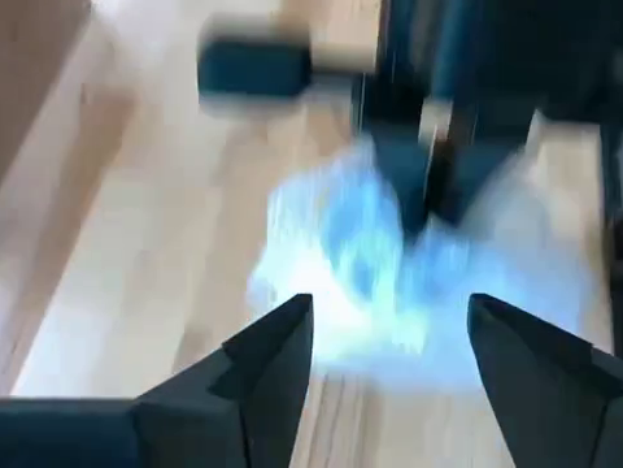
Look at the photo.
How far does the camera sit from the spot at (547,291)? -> From the lens, the spot at (547,291) is about 29.1 centimetres away.
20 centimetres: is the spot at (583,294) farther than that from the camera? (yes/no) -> Yes
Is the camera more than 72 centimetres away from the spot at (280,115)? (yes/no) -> No
